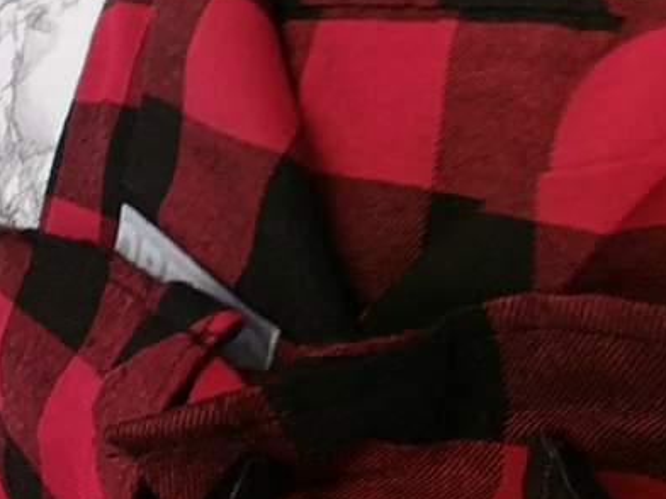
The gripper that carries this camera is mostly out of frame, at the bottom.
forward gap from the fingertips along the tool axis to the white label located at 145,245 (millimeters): 67
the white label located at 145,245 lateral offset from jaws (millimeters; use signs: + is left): +67
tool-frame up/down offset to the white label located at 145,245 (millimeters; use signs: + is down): -8
